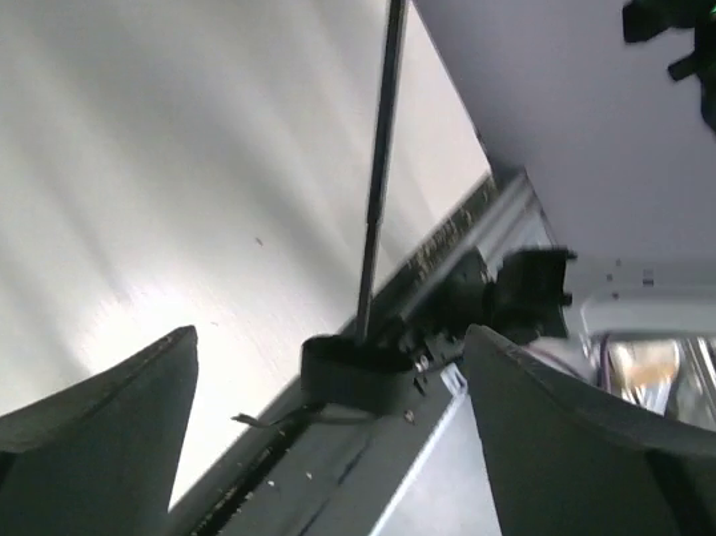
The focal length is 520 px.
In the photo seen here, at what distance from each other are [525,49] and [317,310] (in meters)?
0.47

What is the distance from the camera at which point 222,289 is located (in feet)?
1.34

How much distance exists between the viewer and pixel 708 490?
2.24 inches

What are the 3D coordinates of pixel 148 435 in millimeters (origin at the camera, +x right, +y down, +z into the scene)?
(-45, 36, 109)

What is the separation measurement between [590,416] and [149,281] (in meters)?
0.34

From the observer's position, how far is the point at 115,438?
93 millimetres

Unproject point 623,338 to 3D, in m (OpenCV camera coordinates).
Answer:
(0.234, 0.062, 0.466)

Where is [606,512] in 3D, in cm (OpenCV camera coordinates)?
(3.6, 3.5, 7.6)

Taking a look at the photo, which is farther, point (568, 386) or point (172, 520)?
point (172, 520)

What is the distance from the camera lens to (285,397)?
436mm

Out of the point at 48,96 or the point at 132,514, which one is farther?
the point at 48,96

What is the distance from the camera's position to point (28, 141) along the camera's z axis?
12.70 inches

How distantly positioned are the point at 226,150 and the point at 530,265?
304 mm

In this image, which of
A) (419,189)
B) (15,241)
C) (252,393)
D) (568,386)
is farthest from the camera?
(419,189)

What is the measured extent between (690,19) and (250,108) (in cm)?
32.4

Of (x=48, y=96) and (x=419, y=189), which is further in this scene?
(x=419, y=189)

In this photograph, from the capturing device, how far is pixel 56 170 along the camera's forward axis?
1.088ft

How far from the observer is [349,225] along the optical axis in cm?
52.2

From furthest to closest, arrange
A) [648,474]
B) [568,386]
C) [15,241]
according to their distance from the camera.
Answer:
[15,241] → [568,386] → [648,474]

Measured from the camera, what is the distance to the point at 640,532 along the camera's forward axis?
6.8 cm

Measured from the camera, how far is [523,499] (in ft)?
0.35

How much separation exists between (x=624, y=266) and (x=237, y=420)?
1.154 ft

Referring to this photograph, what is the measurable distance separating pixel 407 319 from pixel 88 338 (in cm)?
31.6
